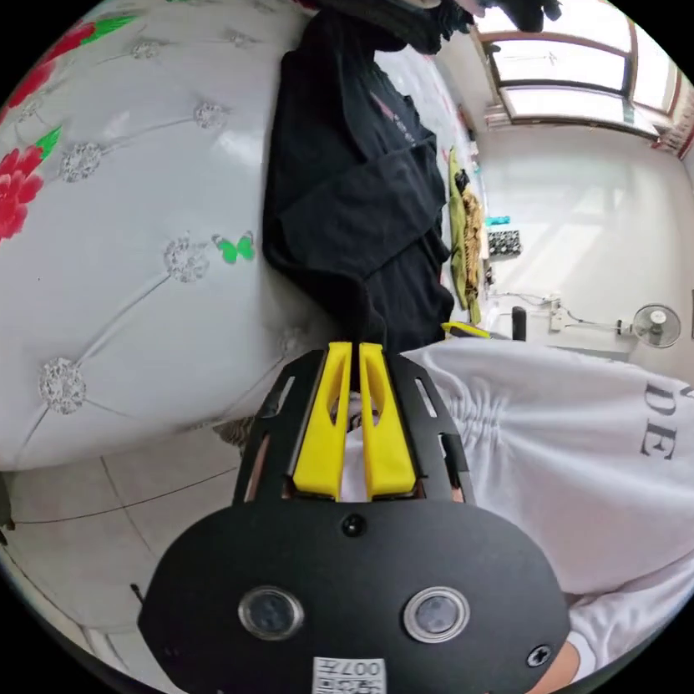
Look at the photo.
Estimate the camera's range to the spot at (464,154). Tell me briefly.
The spot at (464,154) sits about 96.0 cm away.

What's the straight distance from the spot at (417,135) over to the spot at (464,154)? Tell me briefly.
About 100.2 cm apart.

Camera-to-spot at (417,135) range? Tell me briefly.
I'd say 37.6 cm.

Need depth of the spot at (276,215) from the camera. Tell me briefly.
16.0 cm or so.

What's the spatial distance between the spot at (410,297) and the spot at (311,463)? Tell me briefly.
32.8 cm or so.

